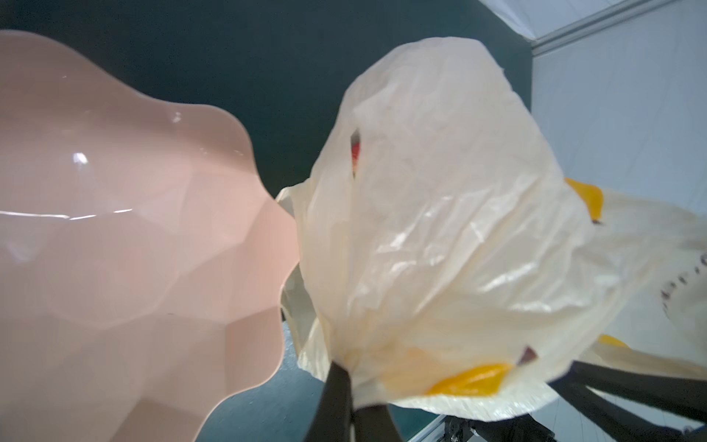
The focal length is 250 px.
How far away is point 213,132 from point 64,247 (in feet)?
0.407

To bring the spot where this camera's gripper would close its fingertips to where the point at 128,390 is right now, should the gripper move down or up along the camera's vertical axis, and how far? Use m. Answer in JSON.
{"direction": "down", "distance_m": 0.068}

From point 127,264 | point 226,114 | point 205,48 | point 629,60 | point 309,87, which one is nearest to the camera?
point 226,114

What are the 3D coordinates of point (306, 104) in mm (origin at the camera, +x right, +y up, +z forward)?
(-49, 116, 274)

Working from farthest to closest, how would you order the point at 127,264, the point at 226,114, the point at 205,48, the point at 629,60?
the point at 629,60
the point at 205,48
the point at 127,264
the point at 226,114

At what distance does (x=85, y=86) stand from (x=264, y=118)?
128mm

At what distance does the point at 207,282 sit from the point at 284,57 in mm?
219

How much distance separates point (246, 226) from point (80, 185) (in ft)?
0.351

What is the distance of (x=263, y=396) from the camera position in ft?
0.850

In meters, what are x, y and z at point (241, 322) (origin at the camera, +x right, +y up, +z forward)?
(-0.092, -0.082, 0.206)

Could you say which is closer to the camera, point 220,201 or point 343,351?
point 343,351

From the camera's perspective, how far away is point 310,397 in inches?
11.47

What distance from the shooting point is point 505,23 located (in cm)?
52.8

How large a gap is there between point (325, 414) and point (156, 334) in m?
0.202

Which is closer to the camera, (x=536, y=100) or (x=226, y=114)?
(x=226, y=114)

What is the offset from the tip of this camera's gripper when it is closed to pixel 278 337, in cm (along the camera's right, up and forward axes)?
(-5.8, -4.0, 10.3)

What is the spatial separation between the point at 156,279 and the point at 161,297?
0.014 m

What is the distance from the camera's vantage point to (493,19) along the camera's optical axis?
19.63 inches

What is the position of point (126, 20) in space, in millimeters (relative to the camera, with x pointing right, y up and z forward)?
(-170, 140, 186)

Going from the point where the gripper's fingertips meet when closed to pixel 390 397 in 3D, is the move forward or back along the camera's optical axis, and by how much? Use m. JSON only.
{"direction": "back", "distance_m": 0.022}

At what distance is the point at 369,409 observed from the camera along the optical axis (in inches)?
2.51

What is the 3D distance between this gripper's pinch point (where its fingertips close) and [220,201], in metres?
0.165

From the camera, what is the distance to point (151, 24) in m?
0.195

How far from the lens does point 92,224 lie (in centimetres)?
17.4

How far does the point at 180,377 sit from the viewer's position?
7.44 inches

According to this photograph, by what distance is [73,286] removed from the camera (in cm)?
17.1

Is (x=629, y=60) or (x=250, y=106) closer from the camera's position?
(x=250, y=106)
